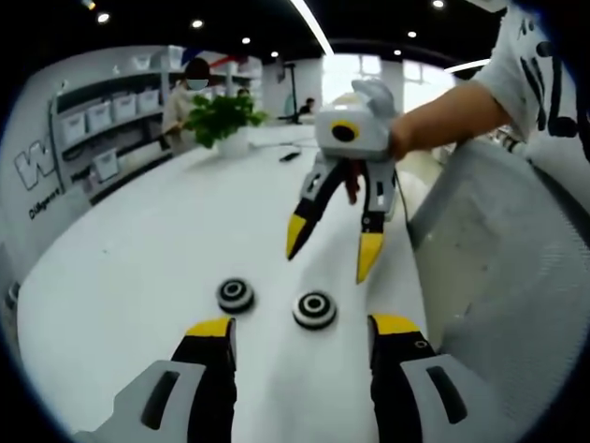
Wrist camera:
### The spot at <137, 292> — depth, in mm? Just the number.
211

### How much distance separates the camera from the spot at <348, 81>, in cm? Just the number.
392.4

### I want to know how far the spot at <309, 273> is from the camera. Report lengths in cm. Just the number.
24.0

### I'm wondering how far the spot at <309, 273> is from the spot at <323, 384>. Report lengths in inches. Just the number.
5.4

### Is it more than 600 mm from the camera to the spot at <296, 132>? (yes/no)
Yes

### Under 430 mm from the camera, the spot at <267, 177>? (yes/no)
No

